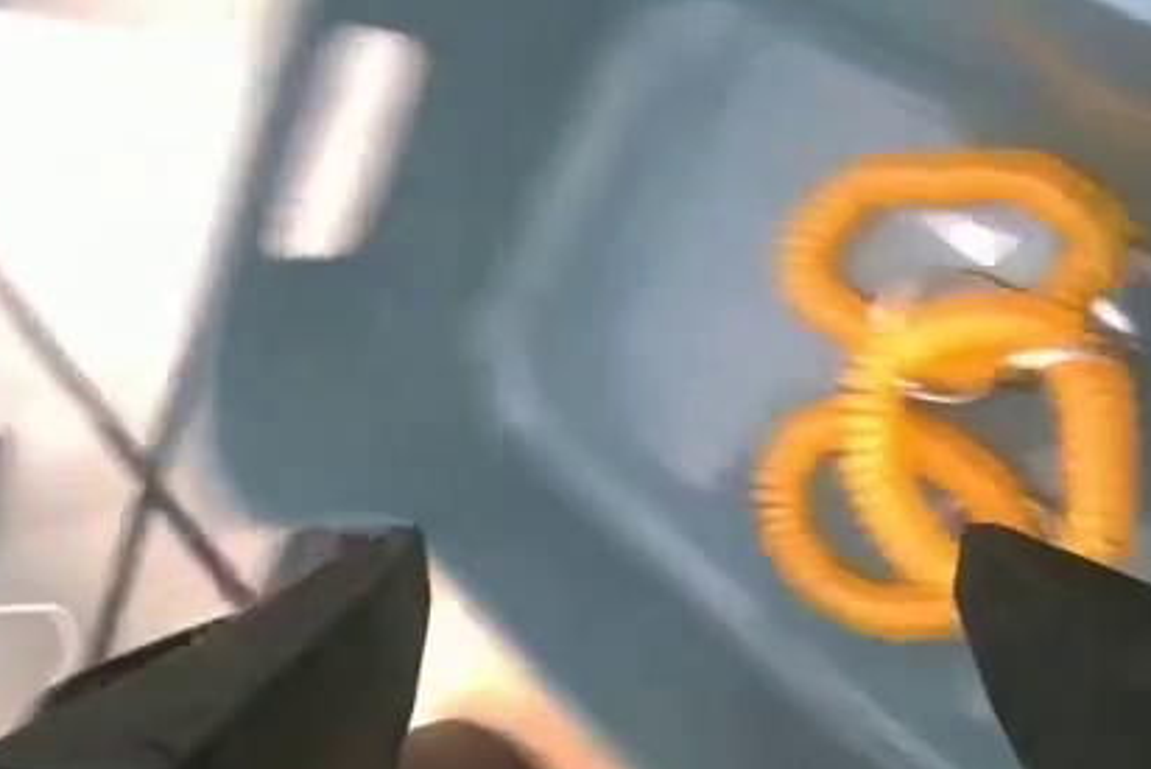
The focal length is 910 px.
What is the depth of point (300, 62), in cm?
15.5
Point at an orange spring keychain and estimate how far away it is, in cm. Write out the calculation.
Pixel: (948, 345)
Edges: (947, 152), (947, 636)
Size in pixels = 636 - 152 = 484 px
Physical size ≈ 8.6 cm
Distance from the camera = focal length * physical size / size in pixels = 910 * 8.6 / 484 = 16.2 cm
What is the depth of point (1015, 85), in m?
0.14
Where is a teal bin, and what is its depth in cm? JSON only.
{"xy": [515, 378], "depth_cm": 21.8}
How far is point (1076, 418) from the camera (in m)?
0.15
